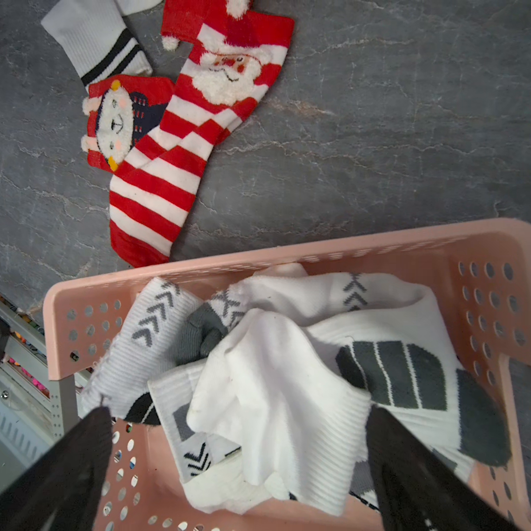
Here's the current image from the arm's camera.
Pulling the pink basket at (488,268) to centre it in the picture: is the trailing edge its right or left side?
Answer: Right
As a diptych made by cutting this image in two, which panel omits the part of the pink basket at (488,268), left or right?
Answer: Left
